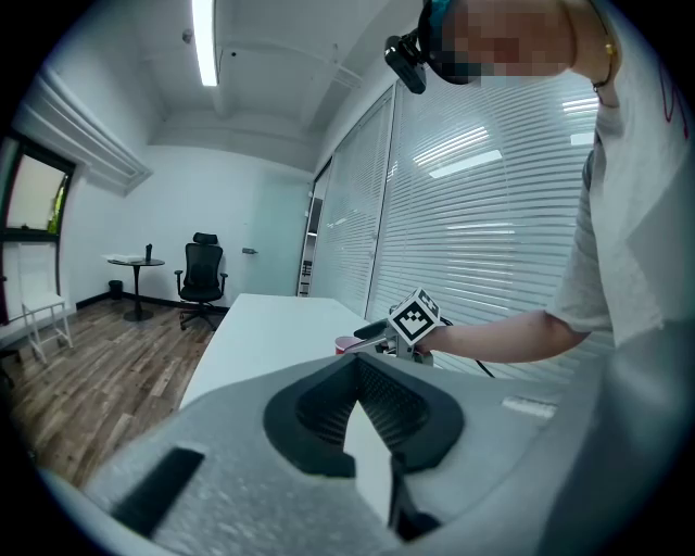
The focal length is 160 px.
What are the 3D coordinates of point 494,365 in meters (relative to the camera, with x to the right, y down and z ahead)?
(0.371, 0.242, 0.315)

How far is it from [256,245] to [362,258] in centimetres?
216.4

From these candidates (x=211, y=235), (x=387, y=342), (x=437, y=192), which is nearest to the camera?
(x=387, y=342)

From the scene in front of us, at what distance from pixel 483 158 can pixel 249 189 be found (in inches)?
115.98

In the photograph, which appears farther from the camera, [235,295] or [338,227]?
[235,295]

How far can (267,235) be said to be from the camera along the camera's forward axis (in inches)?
95.41

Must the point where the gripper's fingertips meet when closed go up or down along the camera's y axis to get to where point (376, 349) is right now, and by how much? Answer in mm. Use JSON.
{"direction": "down", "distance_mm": 96}

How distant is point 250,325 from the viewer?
547 mm

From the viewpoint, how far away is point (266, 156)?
2252 millimetres

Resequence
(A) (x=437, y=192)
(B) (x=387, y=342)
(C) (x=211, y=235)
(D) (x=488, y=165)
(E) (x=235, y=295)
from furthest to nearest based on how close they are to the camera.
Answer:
(E) (x=235, y=295) → (C) (x=211, y=235) → (A) (x=437, y=192) → (D) (x=488, y=165) → (B) (x=387, y=342)

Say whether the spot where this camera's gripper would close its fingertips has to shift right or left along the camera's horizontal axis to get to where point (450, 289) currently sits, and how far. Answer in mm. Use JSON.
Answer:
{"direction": "right", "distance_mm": 301}

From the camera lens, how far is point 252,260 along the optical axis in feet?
7.72

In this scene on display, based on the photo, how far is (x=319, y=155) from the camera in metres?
2.58

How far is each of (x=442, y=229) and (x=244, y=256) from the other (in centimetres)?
268.6

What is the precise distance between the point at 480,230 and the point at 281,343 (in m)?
0.71

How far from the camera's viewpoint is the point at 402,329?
26.8 centimetres

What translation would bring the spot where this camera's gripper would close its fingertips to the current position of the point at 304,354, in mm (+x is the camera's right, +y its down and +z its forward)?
(-152, 189, 337)

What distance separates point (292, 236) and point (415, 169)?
2357 mm

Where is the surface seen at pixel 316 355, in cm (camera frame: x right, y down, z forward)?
(-11.0, 24.9, 45.7)

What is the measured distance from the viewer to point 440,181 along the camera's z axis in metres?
0.53

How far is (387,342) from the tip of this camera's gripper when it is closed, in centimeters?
21.2

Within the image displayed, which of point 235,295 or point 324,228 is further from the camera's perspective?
point 235,295

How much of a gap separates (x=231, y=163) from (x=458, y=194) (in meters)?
3.19

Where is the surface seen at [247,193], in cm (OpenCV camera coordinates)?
(-169.4, -127.5, 219.6)

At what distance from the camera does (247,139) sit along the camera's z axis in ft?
6.72

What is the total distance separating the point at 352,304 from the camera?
0.95 metres
